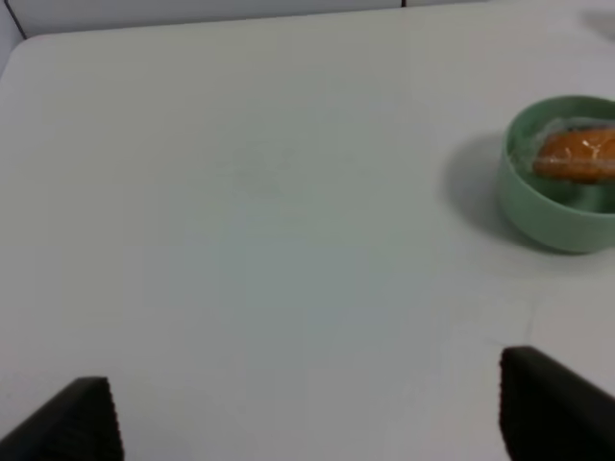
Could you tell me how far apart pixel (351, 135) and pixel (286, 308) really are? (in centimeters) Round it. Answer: 18cm
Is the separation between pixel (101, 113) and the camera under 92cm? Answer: yes
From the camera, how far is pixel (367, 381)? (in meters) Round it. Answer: 0.36m
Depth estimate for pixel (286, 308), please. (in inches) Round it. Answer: 16in
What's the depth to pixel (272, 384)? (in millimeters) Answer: 362mm
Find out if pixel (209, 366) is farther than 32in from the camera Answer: no
